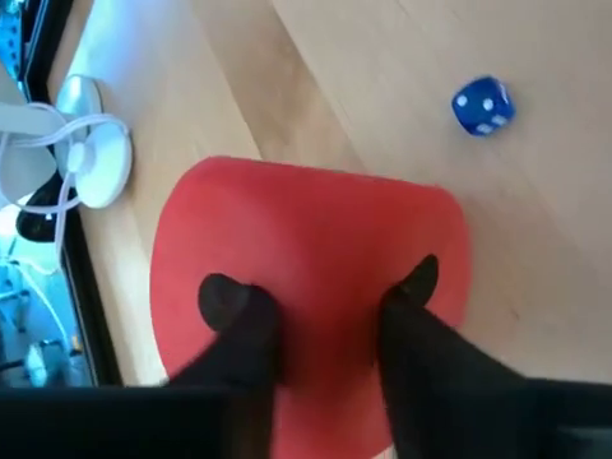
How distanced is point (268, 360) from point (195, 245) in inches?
2.04

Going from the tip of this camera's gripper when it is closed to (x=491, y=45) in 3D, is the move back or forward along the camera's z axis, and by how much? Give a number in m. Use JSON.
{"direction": "forward", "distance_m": 0.034}

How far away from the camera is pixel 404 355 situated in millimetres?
77

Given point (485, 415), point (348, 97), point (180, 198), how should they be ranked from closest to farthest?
point (485, 415)
point (180, 198)
point (348, 97)

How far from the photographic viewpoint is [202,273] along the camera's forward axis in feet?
0.372

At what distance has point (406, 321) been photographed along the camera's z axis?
0.277 ft

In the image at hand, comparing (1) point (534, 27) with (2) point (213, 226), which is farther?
(1) point (534, 27)

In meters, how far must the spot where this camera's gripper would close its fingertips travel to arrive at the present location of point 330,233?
0.025

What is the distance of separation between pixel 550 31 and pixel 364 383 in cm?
12.1

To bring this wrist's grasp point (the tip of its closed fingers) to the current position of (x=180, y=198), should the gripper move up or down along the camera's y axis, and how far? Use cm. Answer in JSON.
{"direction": "up", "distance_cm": 3.0}

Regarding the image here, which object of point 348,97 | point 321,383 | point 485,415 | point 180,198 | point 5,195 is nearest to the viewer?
point 485,415

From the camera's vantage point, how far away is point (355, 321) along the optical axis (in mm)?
92

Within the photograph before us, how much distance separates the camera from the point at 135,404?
0.115 ft

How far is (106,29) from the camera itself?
30.2 centimetres

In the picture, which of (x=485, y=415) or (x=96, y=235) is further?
(x=96, y=235)

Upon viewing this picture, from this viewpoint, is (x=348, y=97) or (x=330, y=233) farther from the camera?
(x=348, y=97)

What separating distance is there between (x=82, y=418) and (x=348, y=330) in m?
0.064

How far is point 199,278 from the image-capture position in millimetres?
114

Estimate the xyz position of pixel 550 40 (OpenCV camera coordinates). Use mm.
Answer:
(75, -59, 134)

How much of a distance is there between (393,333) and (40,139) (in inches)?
13.22

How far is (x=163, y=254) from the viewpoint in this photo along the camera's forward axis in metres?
0.127

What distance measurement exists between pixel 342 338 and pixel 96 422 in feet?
0.206

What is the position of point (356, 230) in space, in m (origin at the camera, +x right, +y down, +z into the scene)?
(0.011, 0.000, 0.098)

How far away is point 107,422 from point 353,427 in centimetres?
7.5

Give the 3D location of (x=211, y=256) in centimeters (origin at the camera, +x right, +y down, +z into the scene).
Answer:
(-2.6, 0.7, 11.0)

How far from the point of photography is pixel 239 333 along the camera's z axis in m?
0.076

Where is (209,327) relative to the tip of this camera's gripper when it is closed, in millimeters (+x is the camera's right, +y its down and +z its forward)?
(-28, 6, 2)
